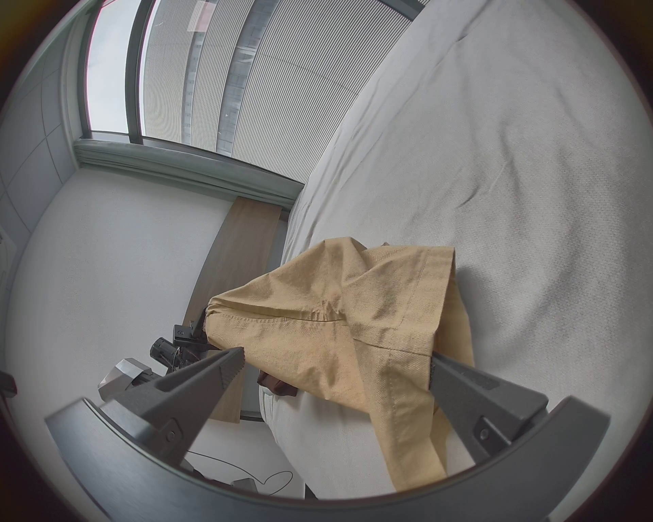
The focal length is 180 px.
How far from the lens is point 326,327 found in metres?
0.228

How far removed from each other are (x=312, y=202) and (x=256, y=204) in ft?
2.540

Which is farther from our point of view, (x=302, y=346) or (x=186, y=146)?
(x=186, y=146)

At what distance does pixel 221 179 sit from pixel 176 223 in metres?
0.478

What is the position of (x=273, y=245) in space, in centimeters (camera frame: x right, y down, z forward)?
(-38.5, -11.8, 125.4)

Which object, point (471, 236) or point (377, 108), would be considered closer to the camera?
point (471, 236)

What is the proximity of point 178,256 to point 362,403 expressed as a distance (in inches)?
52.79

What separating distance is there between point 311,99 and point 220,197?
3.446ft

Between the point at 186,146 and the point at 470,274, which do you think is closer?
the point at 470,274

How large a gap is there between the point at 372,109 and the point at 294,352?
0.673 m

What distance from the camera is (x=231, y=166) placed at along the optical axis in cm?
108.9

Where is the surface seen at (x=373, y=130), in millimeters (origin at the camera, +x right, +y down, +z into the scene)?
(127, -351, 396)

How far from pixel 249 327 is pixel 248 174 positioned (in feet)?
4.116

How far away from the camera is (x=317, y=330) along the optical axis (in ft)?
0.743

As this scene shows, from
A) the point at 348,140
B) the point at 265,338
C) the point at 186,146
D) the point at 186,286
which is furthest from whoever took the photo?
the point at 186,146

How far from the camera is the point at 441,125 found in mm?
183

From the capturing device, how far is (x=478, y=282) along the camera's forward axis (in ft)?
0.399

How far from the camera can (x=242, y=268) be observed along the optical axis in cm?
106.9

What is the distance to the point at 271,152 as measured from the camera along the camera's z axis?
1.118 meters

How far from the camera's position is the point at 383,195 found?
11.41 inches

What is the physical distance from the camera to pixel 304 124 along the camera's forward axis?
0.954 m

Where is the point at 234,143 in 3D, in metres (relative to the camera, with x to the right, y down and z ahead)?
(-0.664, -0.860, 1.048)

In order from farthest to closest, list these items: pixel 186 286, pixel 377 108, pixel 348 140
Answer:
pixel 186 286 > pixel 348 140 > pixel 377 108
